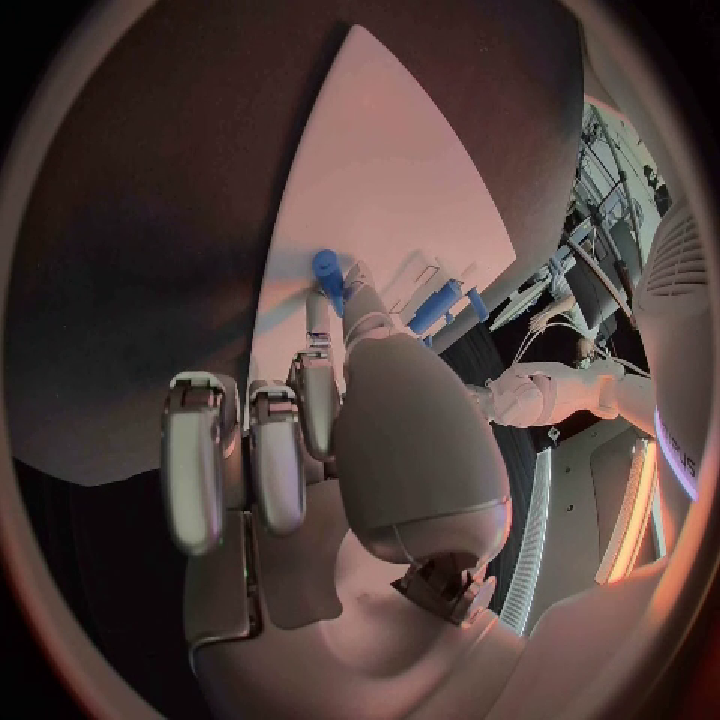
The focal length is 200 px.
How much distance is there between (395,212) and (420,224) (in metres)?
0.029

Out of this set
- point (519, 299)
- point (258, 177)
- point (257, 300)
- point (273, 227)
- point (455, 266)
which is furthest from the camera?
point (519, 299)

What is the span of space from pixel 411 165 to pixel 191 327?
0.152 m

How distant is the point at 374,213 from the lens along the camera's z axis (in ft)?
0.341

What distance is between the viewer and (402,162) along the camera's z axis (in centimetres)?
8.3

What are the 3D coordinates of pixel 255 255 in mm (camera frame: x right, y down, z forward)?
(-52, -44, 94)

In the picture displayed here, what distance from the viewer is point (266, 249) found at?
0.095m

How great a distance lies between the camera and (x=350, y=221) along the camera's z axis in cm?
10.1

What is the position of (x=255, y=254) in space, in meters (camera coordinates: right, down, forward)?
(-0.052, -0.044, 0.094)

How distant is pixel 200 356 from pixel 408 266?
17.8 centimetres

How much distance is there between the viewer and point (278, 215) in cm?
8.2

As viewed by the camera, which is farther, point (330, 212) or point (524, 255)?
point (524, 255)

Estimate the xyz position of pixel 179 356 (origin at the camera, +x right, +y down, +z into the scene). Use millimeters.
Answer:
(-127, -1, 114)

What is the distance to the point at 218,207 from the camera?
65 mm

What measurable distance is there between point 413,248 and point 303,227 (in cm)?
9.1

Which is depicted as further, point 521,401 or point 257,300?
point 521,401

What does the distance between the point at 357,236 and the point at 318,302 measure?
4.1cm

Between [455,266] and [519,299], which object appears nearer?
[455,266]

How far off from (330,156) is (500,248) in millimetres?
264

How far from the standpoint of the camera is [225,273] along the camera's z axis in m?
0.092

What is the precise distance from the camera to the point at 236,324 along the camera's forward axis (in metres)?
0.124

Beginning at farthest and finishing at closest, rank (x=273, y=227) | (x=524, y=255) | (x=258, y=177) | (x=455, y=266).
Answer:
1. (x=524, y=255)
2. (x=455, y=266)
3. (x=273, y=227)
4. (x=258, y=177)

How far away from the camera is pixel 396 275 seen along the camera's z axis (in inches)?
6.53
